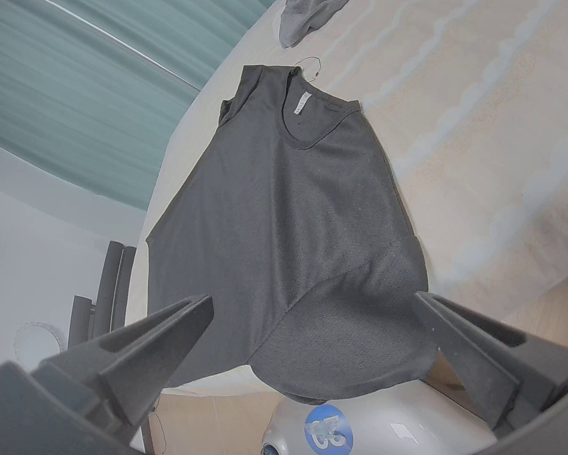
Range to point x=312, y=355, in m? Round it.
Its depth is about 0.15 meters.
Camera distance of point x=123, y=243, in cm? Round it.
Approximately 216 centimeters.
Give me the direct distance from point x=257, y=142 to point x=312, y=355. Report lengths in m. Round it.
roughly 0.27 meters
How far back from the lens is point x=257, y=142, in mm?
304 millimeters from the camera.
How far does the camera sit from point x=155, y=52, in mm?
Roughly 1120 millimeters from the viewpoint.
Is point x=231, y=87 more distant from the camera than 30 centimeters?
Yes
